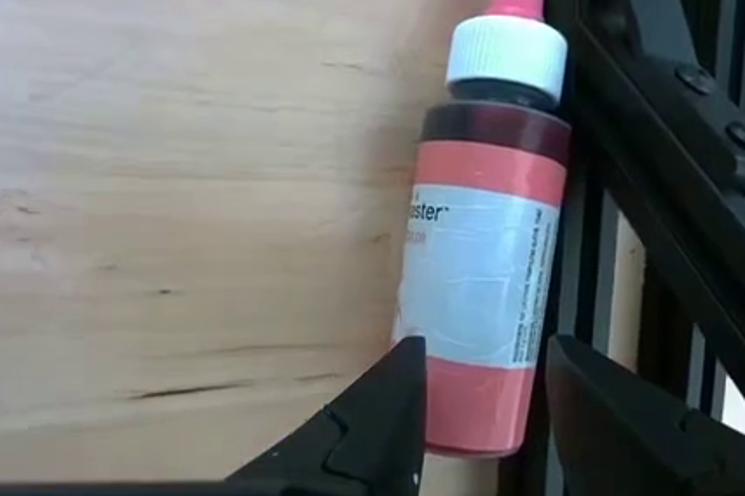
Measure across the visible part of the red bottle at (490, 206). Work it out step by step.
Real size ~ 3.5 cm
Edges: (411, 195), (558, 216)
Size in the image = sqrt((558 - 411)**2 + (216 - 195)**2) = 148 px
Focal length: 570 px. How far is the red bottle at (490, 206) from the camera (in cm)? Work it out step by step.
Distance from the camera = focal length * real size / size in the image = 570 * 3.5 / 148 = 13.5 cm
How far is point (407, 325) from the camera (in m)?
0.131
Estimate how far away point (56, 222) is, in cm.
11.8
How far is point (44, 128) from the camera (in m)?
0.115
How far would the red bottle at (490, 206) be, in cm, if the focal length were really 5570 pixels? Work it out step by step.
Distance from the camera = focal length * real size / size in the image = 5570 * 3.5 / 148 = 131.7 cm
